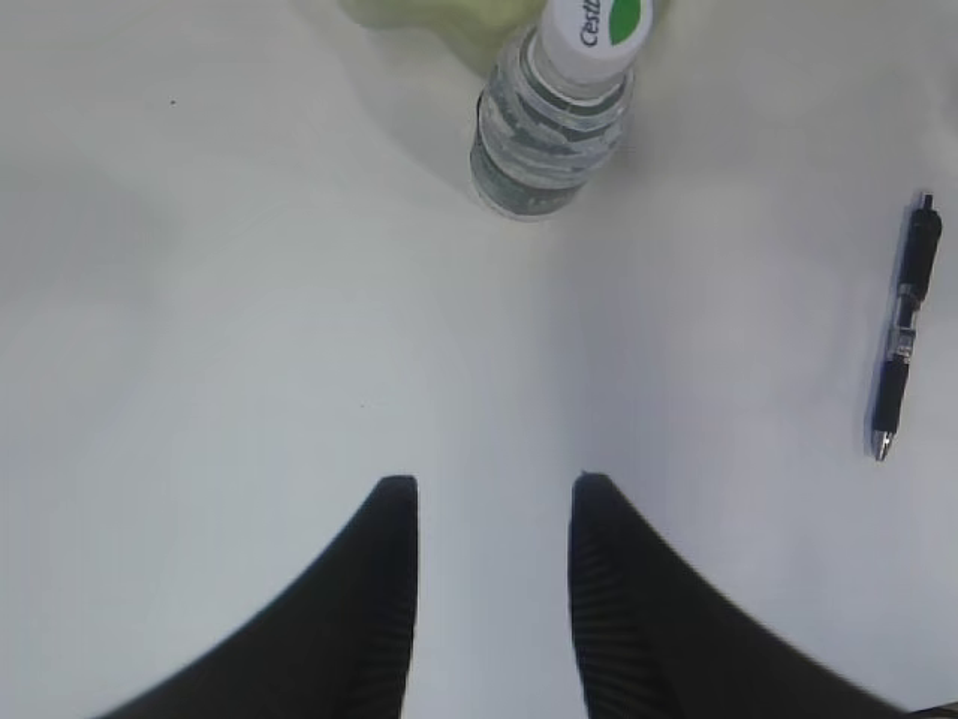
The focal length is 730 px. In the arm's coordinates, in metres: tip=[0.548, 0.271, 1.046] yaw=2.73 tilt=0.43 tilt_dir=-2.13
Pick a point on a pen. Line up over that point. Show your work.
Pen: pixel (925, 220)
Where the gripper would land: (451, 429)
Gap right in the image ≈ 0.258 m
Gap up in the image ≈ 0.115 m
Image right, in the arm's axes = (cos(yaw), sin(yaw)) = (cos(2.73), sin(2.73)) = (-0.916, 0.400)
Image up, in the arm's axes = (-sin(yaw), cos(yaw)) = (-0.400, -0.916)
Move = gap right × image right + gap up × image up = 0.258 × (-0.916, 0.400) + 0.115 × (-0.400, -0.916) = (-0.282, -0.002) m
Target = tip + move = (0.548, 0.271) + (-0.282, -0.002) = (0.266, 0.269) m
Distance to move = √((-0.282)² + (-0.002)²) = 0.282 m
Lined up before the move (within 0.02 m)? 0.282 ≥ 0.02, so no
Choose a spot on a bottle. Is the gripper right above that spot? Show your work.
Bottle: pixel (557, 96)
Where the gripper would land: (451, 429)
Gap right in the image ≈ 0.031 m
Gap up in the image ≈ 0.124 m
Image right, in the arm's axes = (cos(yaw), sin(yaw)) = (cos(2.73), sin(2.73)) = (-0.916, 0.400)
Image up, in the arm's axes = (-sin(yaw), cos(yaw)) = (-0.400, -0.916)
Move = gap right × image right + gap up × image up = 0.031 × (-0.916, 0.400) + 0.124 × (-0.400, -0.916) = (-0.078, -0.101) m
Target = tip + move = (0.548, 0.271) + (-0.078, -0.101) = (0.470, 0.170) m
Distance to move = √((-0.078)² + (-0.101)²) = 0.128 m
Lined up (within 0.02 m)? 0.128 ≥ 0.02, so no
